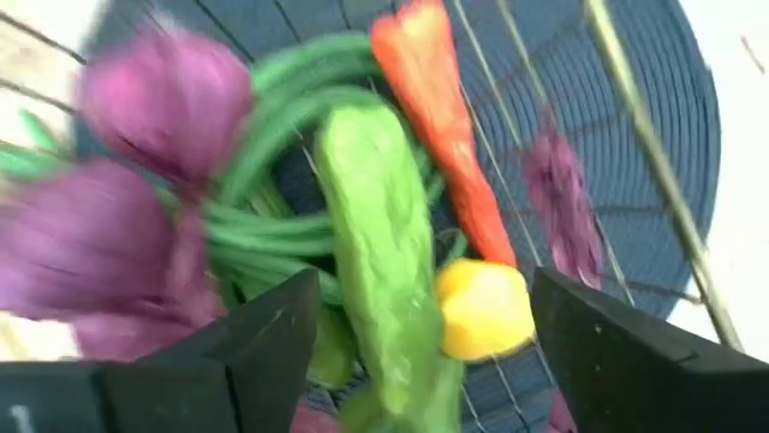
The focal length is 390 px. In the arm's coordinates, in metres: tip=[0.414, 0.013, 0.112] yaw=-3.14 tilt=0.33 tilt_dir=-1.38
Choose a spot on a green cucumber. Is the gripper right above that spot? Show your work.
Green cucumber: at (382, 271)
Where the gripper would land: (420, 259)
Error right in the image ≈ -0.015 m
Error up in the image ≈ -0.004 m
Image right, in the arm's axes = (cos(yaw), sin(yaw)) = (cos(-3.14), sin(-3.14)) = (-1.000, -0.002)
Image up, in the arm's axes = (-sin(yaw), cos(yaw)) = (0.002, -1.000)
Move = error right × image right + error up × image up = -0.015 × (-1.000, -0.002) + (-0.004) × (0.002, -1.000) = (0.015, 0.004) m
New position = tip + move = (0.414, 0.013) + (0.015, 0.004) = (0.429, 0.017) m
Length of the move = √(0.015² + 0.004²) = 0.016 m
Lined up (within 0.02 m)? 0.016 < 0.02, so yes
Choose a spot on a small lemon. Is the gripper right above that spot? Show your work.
Small lemon: at (483, 308)
Where the gripper would land: (420, 259)
Error right in the image ≈ 0.028 m
Error up in the image ≈ -0.023 m
Image right, in the arm's axes = (cos(yaw), sin(yaw)) = (cos(-3.14), sin(-3.14)) = (-1.000, -0.002)
Image up, in the arm's axes = (-sin(yaw), cos(yaw)) = (0.002, -1.000)
Move = error right × image right + error up × image up = 0.028 × (-1.000, -0.002) + (-0.023) × (0.002, -1.000) = (-0.028, 0.023) m
New position = tip + move = (0.414, 0.013) + (-0.028, 0.023) = (0.386, 0.036) m
Length of the move = √((-0.028)² + 0.023²) = 0.036 m
Lined up (within 0.02 m)? 0.036 ≥ 0.02, so no
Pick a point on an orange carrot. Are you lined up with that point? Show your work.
Orange carrot: at (435, 114)
Where the gripper would land: (420, 259)
Error right in the image ≈ 0.007 m
Error up in the image ≈ 0.062 m
Image right, in the arm's axes = (cos(yaw), sin(yaw)) = (cos(-3.14), sin(-3.14)) = (-1.000, -0.002)
Image up, in the arm's axes = (-sin(yaw), cos(yaw)) = (0.002, -1.000)
Move = error right × image right + error up × image up = 0.007 × (-1.000, -0.002) + 0.062 × (0.002, -1.000) = (-0.007, -0.062) m
New position = tip + move = (0.414, 0.013) + (-0.007, -0.062) = (0.407, -0.049) m
Length of the move = √((-0.007)² + (-0.062)²) = 0.062 m
Lined up (within 0.02 m)? 0.062 ≥ 0.02, so no
